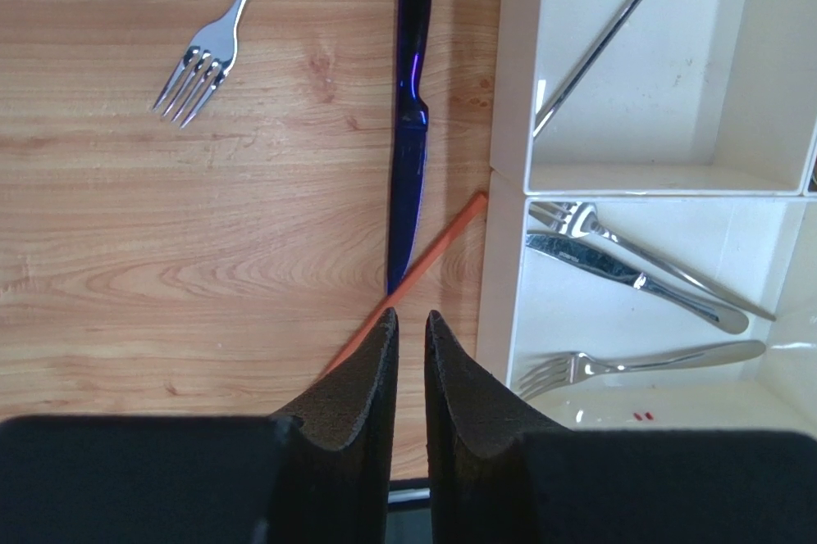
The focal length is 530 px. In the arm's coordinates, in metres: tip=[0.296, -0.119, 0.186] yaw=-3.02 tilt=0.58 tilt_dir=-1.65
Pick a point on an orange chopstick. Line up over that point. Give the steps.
Orange chopstick: at (421, 268)
Going straight down, the gripper lands at: (374, 194)
Error right in the picture ≈ 0.029 m
Error up in the picture ≈ -0.047 m
Picture right, in the arm's axes = (cos(yaw), sin(yaw)) = (cos(-3.02), sin(-3.02)) = (-0.993, -0.121)
Picture up, in the arm's axes = (-sin(yaw), cos(yaw)) = (0.121, -0.993)
Move = error right × picture right + error up × picture up = 0.029 × (-0.993, -0.121) + (-0.047) × (0.121, -0.993) = (-0.034, 0.043) m
Target = tip + move = (0.296, -0.119) + (-0.034, 0.043) = (0.262, -0.076) m
Length of the move = √((-0.034)² + 0.043²) = 0.055 m
Lined up before the move (within 0.02 m)? 0.055 ≥ 0.02, so no
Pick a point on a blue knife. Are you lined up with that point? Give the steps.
Blue knife: at (413, 127)
Going straight down, the gripper lands at: (374, 194)
Error right in the picture ≈ 0.022 m
Error up in the picture ≈ 0.040 m
Picture right, in the arm's axes = (cos(yaw), sin(yaw)) = (cos(-3.02), sin(-3.02)) = (-0.993, -0.121)
Picture up, in the arm's axes = (-sin(yaw), cos(yaw)) = (0.121, -0.993)
Move = error right × picture right + error up × picture up = 0.022 × (-0.993, -0.121) + 0.040 × (0.121, -0.993) = (-0.017, -0.042) m
Target = tip + move = (0.296, -0.119) + (-0.017, -0.042) = (0.279, -0.161) m
Length of the move = √((-0.017)² + (-0.042)²) = 0.045 m
Lined up (within 0.02 m)? 0.045 ≥ 0.02, so no
